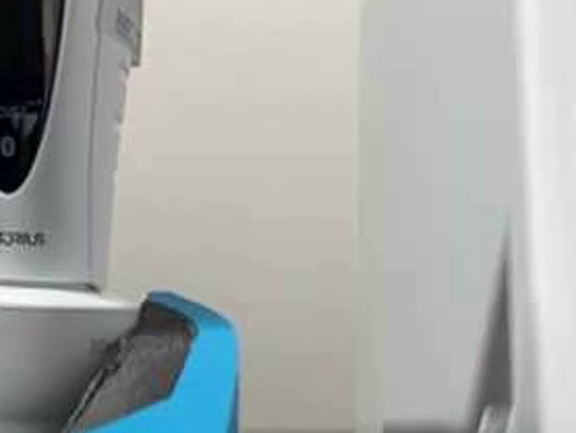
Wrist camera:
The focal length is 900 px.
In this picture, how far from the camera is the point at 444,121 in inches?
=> 16.5
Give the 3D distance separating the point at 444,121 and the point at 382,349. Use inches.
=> 6.1
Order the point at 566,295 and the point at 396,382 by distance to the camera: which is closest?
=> point at 566,295
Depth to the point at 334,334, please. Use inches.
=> 37.9
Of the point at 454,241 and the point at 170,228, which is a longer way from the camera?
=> point at 170,228
